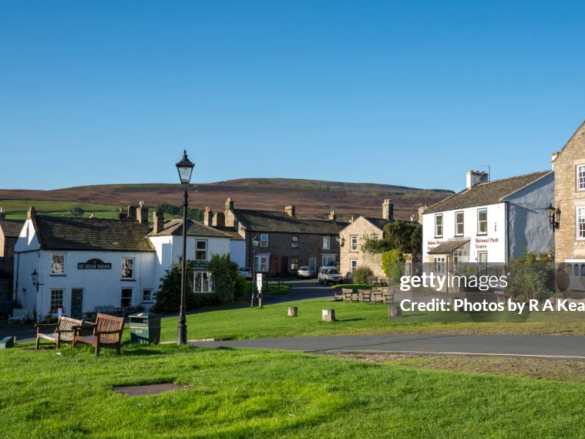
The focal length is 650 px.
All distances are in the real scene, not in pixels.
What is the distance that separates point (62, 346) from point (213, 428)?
399 inches

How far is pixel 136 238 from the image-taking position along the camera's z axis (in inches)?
2093

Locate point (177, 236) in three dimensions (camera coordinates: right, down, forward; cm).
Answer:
(-886, 131, 5060)

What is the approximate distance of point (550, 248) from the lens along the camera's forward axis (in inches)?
1702

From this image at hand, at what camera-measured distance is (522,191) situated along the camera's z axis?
43411mm

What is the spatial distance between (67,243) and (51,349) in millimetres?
33789

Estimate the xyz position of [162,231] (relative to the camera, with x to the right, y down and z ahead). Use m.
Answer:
(-10.52, 0.93, 52.99)

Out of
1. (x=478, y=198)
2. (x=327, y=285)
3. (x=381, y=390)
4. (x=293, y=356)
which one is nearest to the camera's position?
(x=381, y=390)

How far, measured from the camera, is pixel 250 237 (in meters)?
76.5

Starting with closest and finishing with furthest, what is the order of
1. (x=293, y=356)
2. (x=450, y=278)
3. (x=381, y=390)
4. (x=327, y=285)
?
(x=381, y=390)
(x=293, y=356)
(x=450, y=278)
(x=327, y=285)

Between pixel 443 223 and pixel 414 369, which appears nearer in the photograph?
pixel 414 369

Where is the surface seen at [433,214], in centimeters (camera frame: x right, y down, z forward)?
(1114, -36, 5111)

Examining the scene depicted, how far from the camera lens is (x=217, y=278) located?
50.4 meters

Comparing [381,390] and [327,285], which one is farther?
[327,285]

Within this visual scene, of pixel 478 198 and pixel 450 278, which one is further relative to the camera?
pixel 478 198

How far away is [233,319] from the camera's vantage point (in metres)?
35.0

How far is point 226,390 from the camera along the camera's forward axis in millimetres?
10734

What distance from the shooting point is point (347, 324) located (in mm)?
27221

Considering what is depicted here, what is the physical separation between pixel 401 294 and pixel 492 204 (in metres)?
14.4

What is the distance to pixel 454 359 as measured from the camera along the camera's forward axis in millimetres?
15122

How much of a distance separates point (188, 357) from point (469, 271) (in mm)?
28271

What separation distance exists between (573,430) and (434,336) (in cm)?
1331

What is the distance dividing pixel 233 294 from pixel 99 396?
40.5 metres
